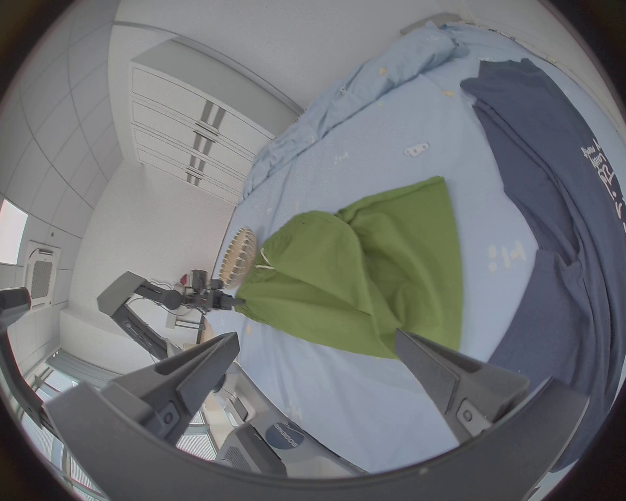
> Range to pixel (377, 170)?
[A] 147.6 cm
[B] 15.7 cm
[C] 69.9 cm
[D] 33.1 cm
D
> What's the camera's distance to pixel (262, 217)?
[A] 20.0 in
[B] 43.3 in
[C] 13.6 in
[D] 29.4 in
D
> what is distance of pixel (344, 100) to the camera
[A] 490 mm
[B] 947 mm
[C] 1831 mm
A
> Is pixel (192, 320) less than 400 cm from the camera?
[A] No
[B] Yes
B
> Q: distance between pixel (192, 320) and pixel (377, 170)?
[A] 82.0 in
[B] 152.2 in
B
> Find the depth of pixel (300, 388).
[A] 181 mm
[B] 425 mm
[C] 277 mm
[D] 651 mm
C
